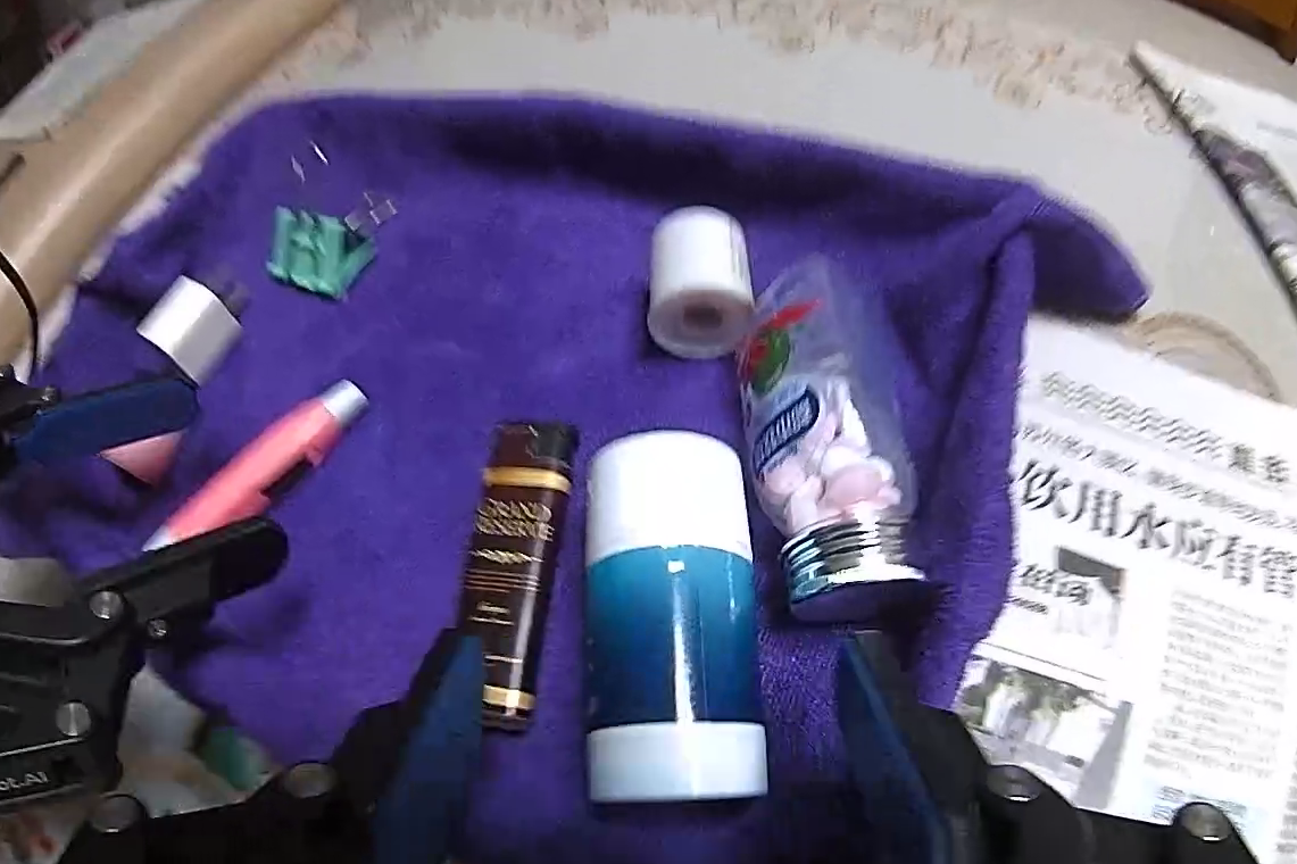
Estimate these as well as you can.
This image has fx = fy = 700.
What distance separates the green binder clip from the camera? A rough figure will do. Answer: Somewhere near 23 cm.
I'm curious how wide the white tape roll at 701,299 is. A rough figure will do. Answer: 3 cm
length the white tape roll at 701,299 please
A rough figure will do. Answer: It's 4 cm long.
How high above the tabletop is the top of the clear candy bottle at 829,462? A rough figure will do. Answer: Its top is 4 cm up.
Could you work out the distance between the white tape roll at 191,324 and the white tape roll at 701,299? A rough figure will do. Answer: roughly 18 cm
